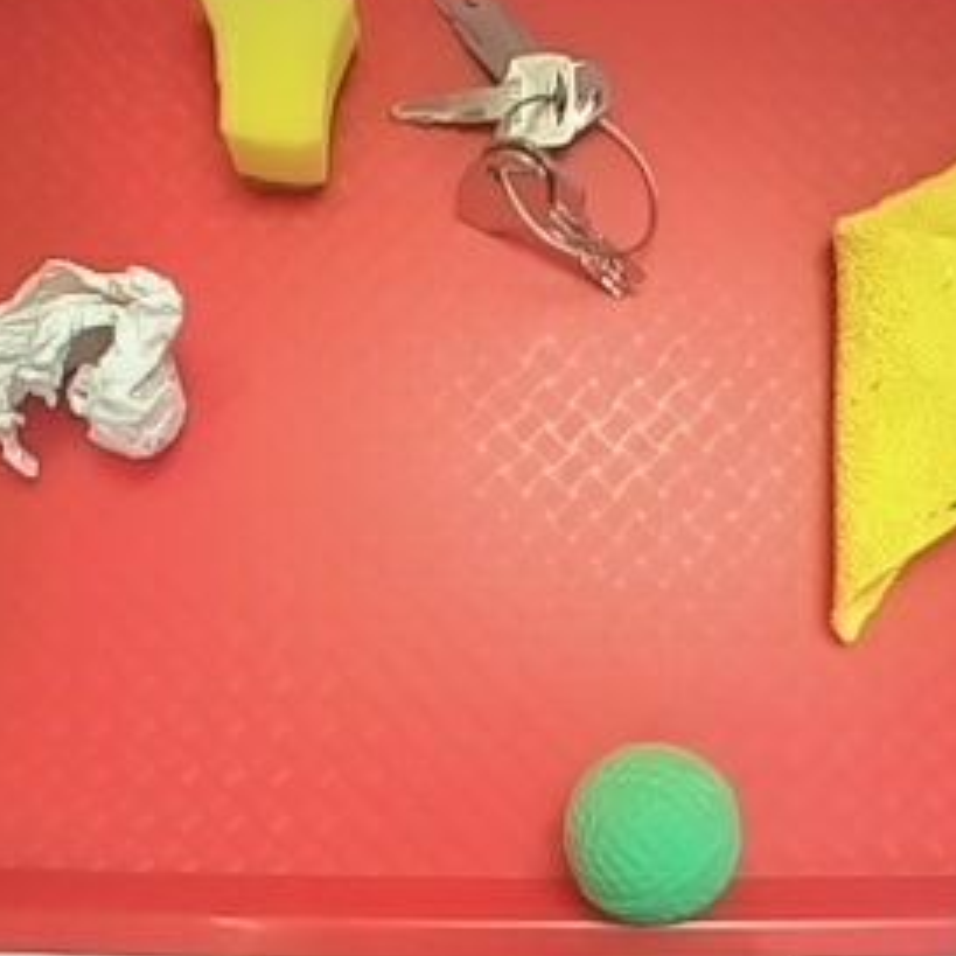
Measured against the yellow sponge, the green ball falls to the right in the image.
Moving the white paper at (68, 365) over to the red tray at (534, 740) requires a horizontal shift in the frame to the right.
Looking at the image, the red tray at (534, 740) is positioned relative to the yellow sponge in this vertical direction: down.
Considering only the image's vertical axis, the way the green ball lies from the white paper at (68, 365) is down.
